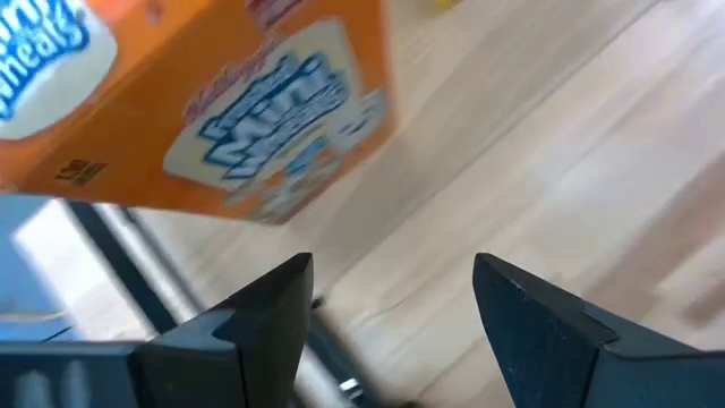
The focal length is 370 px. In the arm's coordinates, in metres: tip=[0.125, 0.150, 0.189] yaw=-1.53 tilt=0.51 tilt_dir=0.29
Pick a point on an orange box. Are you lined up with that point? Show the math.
Orange box: pixel (259, 125)
Spot straight below the gripper: (412, 263)
Gap right in the picture ≈ -0.032 m
Gap up in the picture ≈ 0.036 m
Picture right, in the arm's axes = (cos(yaw), sin(yaw)) = (cos(-1.53), sin(-1.53)) = (0.041, -0.999)
Picture up, in the arm's axes = (-sin(yaw), cos(yaw)) = (0.999, 0.041)
Move = gap right × picture right + gap up × picture up = -0.032 × (0.041, -0.999) + 0.036 × (0.999, 0.041) = (0.035, 0.033) m
New position = tip + move = (0.125, 0.150) + (0.035, 0.033) = (0.160, 0.183) m
Length of the move = √(0.035² + 0.033²) = 0.048 m
Lined up (within 0.02 m)? 0.048 ≥ 0.02, so no
